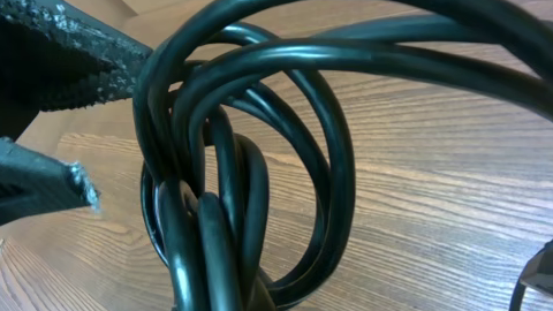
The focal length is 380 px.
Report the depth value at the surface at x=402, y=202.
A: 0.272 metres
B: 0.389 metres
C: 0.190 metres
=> B
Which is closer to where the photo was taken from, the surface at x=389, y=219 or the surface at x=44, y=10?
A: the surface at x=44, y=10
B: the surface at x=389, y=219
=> A
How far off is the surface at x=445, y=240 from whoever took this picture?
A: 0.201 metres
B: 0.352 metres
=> B
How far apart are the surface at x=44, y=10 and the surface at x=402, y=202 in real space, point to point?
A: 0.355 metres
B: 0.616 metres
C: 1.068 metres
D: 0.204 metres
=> A
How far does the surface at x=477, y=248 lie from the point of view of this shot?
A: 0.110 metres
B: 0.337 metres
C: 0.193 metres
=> B
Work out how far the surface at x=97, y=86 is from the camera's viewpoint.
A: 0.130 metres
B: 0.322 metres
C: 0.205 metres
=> A
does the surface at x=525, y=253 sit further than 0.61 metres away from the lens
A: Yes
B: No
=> B
